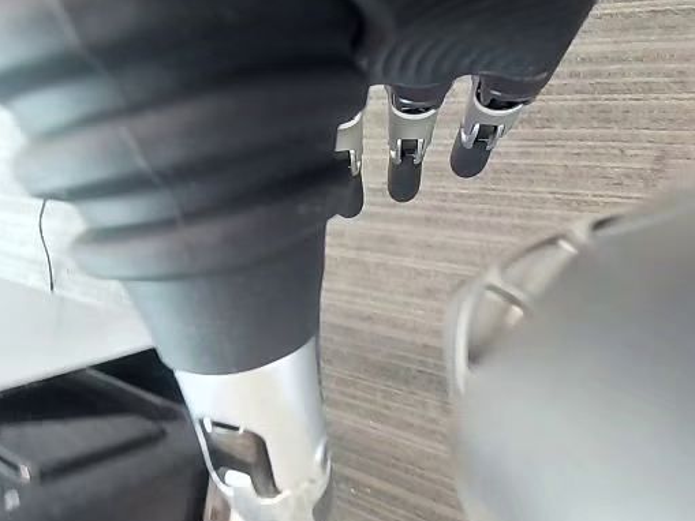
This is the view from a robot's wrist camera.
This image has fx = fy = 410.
What is the depth value of pixel <545, 175>? A rough figure will do. -> 59 centimetres
Depth ordering question: pixel <380, 276> in front of pixel <549, 27> relative to the camera? -> no
How distant is pixel <393, 443> from pixel <549, 27>? A rough figure will do. -> 63 centimetres
how about pixel <286, 386>, is it farther than 3 centimetres from the camera -> yes
hey which is further back, pixel <393, 443> or pixel <21, 199> -> pixel <21, 199>
